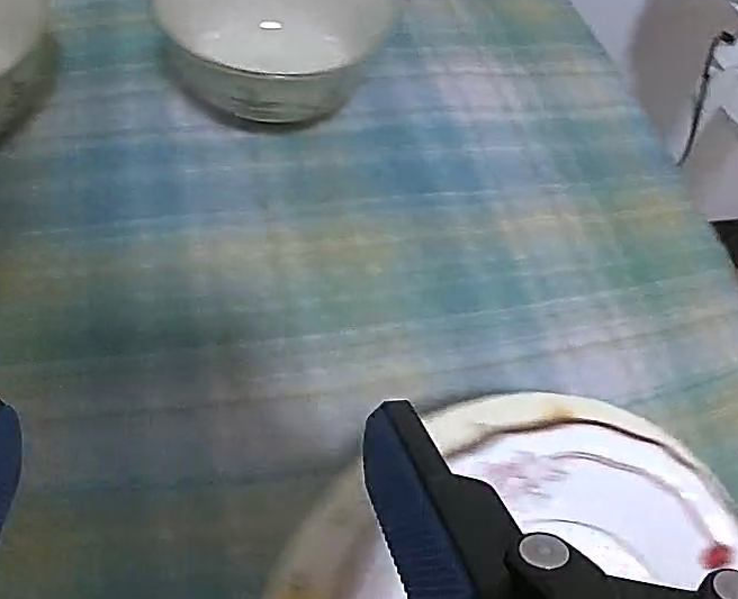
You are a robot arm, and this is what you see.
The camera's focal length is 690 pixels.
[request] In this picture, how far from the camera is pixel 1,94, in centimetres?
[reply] 28.2 centimetres.
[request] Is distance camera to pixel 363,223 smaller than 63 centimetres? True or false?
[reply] True.
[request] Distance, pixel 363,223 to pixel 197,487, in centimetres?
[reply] 15.6 centimetres.
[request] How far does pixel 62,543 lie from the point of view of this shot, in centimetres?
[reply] 24.2 centimetres.
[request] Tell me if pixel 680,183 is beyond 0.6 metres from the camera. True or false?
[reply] False.
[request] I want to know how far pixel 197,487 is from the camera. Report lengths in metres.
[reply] 0.266 metres.
